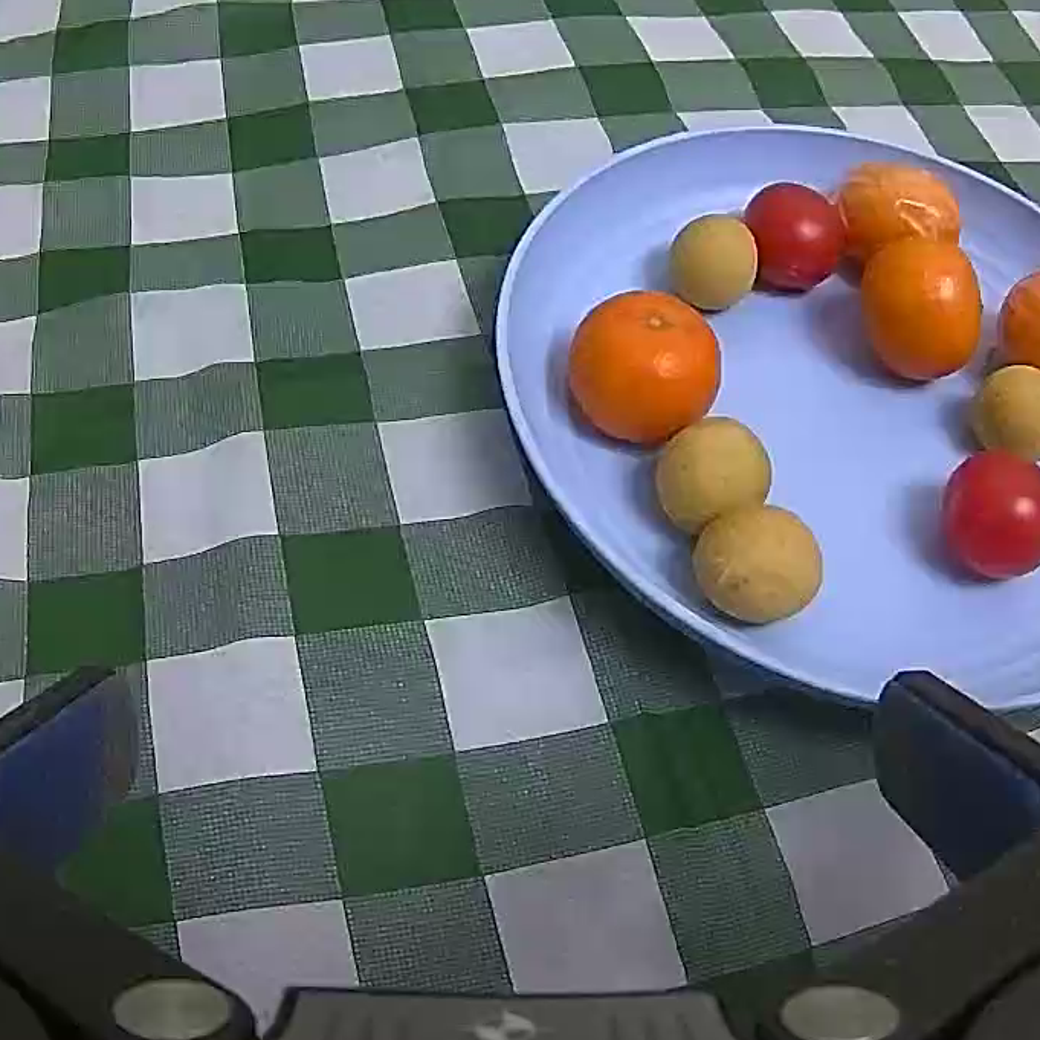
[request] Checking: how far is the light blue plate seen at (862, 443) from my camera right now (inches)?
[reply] 11.5
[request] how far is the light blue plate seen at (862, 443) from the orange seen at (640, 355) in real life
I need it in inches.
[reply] 2.7
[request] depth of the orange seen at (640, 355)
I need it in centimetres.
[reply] 27.1
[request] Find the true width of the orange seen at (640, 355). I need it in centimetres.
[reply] 3.7
